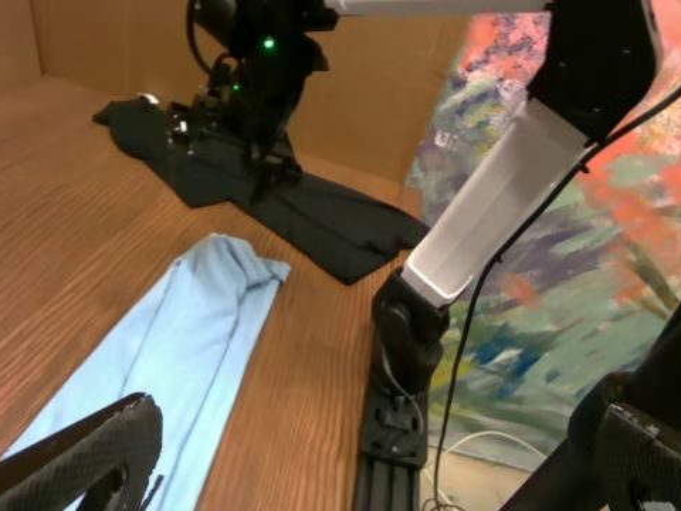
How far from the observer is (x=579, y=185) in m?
0.914

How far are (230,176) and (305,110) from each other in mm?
217

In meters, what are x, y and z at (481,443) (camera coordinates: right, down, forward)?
(0.458, 0.609, 1.452)

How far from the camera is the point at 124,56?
92.7cm

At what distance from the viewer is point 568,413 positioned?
1329 mm

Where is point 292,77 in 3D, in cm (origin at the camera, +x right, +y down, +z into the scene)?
(-4.3, -16.6, 43.4)

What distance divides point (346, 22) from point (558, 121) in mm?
625

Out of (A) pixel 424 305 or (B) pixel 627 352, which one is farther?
(B) pixel 627 352

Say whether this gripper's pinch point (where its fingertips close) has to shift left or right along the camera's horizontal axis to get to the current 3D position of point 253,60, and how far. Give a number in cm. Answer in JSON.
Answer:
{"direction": "left", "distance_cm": 8.7}

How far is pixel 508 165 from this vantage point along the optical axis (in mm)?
323

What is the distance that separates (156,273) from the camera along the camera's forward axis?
0.600m

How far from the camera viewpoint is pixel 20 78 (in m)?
0.922

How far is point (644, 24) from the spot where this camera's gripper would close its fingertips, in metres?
0.272

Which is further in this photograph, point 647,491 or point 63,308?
point 63,308

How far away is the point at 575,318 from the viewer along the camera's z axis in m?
1.117

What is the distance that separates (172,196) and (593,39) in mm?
635

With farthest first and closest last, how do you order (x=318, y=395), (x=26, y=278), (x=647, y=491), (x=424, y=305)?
(x=26, y=278) > (x=318, y=395) > (x=424, y=305) > (x=647, y=491)

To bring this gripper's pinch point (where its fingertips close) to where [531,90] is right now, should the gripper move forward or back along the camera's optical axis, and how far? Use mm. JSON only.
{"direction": "forward", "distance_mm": 197}

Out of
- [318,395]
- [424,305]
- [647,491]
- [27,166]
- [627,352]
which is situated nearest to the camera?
[647,491]

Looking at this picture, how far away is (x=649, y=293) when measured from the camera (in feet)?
3.414

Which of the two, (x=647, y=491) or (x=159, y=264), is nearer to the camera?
(x=647, y=491)

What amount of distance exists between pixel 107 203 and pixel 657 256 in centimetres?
109.2

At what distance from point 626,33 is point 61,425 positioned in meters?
0.521

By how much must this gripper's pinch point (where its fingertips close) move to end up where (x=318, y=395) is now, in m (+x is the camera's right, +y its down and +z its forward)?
(-0.031, 0.119, 0.414)

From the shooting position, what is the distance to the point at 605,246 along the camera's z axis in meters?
0.985

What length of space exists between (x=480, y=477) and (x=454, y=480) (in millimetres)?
96

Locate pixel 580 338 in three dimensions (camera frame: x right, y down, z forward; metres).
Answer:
(0.630, 0.218, 1.152)
